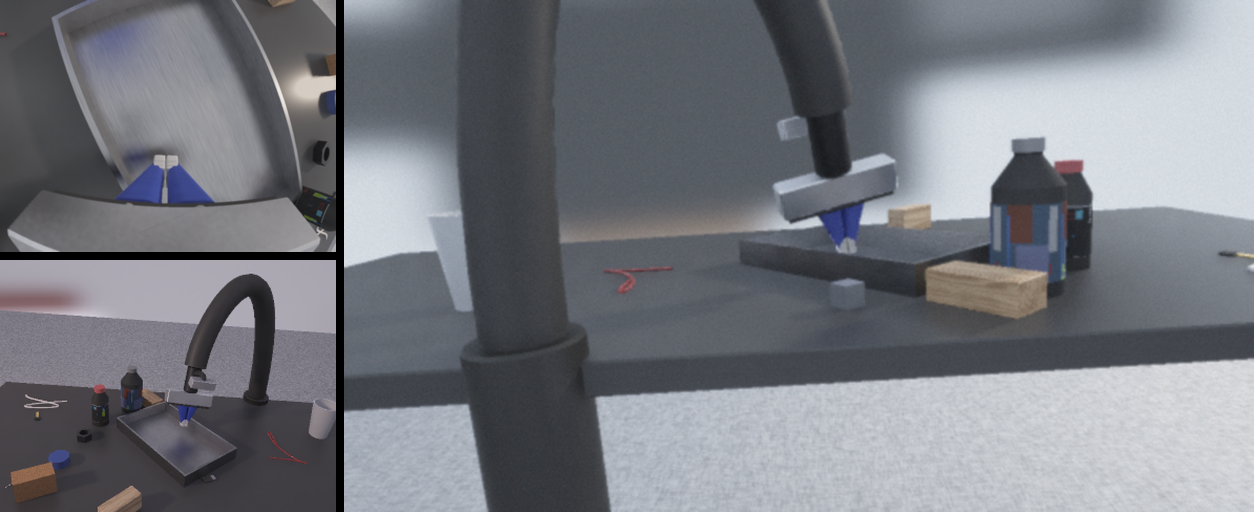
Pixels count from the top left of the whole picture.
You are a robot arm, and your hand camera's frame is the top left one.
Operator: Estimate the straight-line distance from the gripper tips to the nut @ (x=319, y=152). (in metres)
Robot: The Euclidean distance from the gripper fingertips to the nut @ (x=319, y=152) is 0.262 m.
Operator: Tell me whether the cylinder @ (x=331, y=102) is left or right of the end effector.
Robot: Horizontally, the cylinder @ (x=331, y=102) is offset from the gripper to the right.
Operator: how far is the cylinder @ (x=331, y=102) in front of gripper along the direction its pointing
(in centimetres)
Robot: The approach-axis offset between the TCP and the cylinder @ (x=331, y=102) is 9.4 cm.
